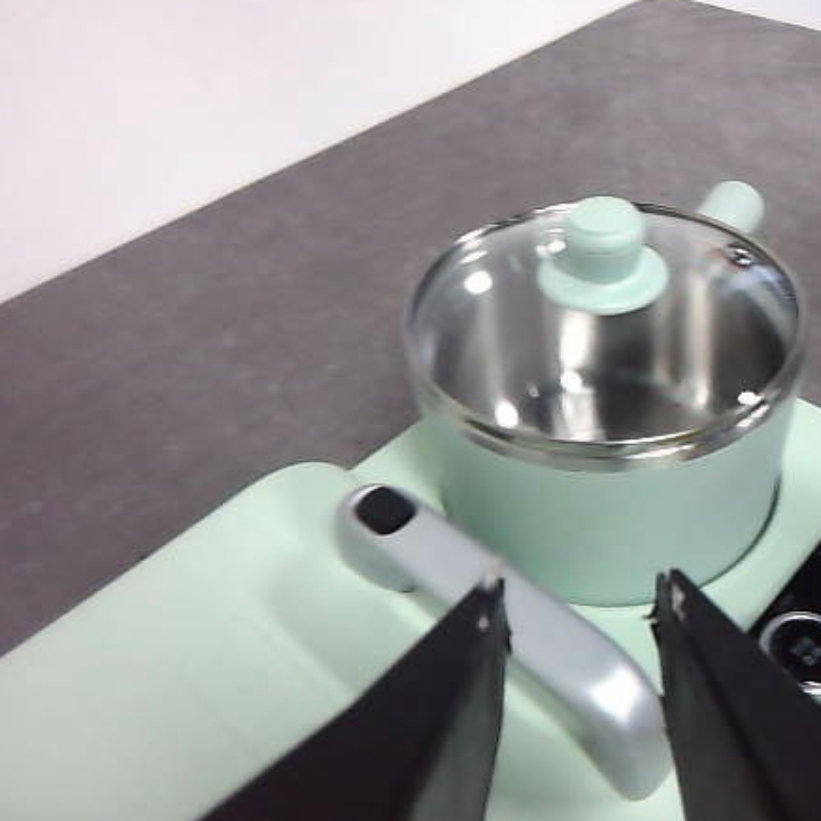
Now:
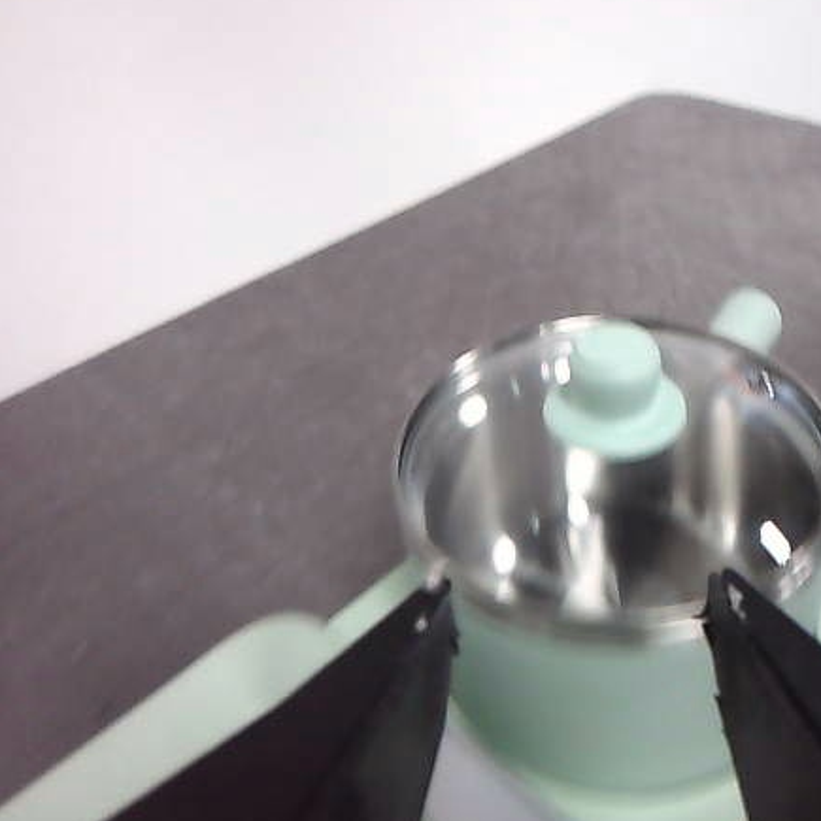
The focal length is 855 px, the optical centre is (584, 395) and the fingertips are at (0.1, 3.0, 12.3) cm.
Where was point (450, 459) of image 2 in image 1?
[457, 324]
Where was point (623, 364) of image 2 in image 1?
[611, 228]
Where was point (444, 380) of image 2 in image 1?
[450, 251]
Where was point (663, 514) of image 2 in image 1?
[644, 383]
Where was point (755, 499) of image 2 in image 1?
[726, 362]
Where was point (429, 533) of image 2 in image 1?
[439, 383]
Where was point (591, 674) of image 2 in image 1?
[583, 497]
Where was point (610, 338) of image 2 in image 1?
[599, 208]
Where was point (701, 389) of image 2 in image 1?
[681, 263]
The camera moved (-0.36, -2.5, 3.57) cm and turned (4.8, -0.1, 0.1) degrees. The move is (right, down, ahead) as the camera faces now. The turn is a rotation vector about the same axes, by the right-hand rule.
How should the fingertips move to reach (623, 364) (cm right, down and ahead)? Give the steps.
In image 1: (611, 228)
Lens distortion: small
Without the rotation = (611, 228) rotated by (-4.8, 0.1, -0.1) degrees = (612, 301)
Parallax in y = 301 - 364 = -63 px
Pixels from centre = 301 - 395 = -94 px
Depth = (focal length * move down - pixels from centre * move ahead) / parallax = (855 * (-2.5) - (-94) * 3.57) / (-63) = (-2137.5 - (-335.58)) / (-63) = -1801.92 / (-63) = 28.6 cm
Right of the camera = (x - centre x) * depth / focal length = (623 - 584) * 28.6 / 855 = 1.3 cm
Down from the camera = (y - centre y) * depth / focal length = (364 - 395) * 28.6 / 855 = -1.0 cm
Offset = (right, down, depth) - fingertips = (1.3, -1.0, 28.6) - (0.1, 3.0, 12.3) = (1.2, -4.0, 16.3) cm
Between the fingers? no
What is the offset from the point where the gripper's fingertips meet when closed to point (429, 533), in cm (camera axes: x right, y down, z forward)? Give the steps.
In image 1: (439, 383)
Lens distortion: small
Without the rotation = (439, 383) rotated by (-4.8, 0.1, -0.1) degrees = (440, 455)
Parallax in y = 455 - 533 = -78 px
Pixels from centre = 455 - 395 = 60 px
Depth = (focal length * move down - pixels from centre * move ahead) / parallax = (855 * (-2.5) - 60 * 3.57) / (-78) = (-2137.5 - 214.2) / (-78) = -2351.7 / (-78) = 30.1 cm
Right of the camera = (x - centre x) * depth / focal length = (429 - 584) * 30.1 / 855 = -5.5 cm
Down from the camera = (y - centre y) * depth / focal length = (533 - 395) * 30.1 / 855 = 4.9 cm
Offset = (right, down, depth) - fingertips = (-5.5, 4.9, 30.1) - (0.1, 3.0, 12.3) = (-5.6, 1.9, 17.8) cm
Between the fingers? no
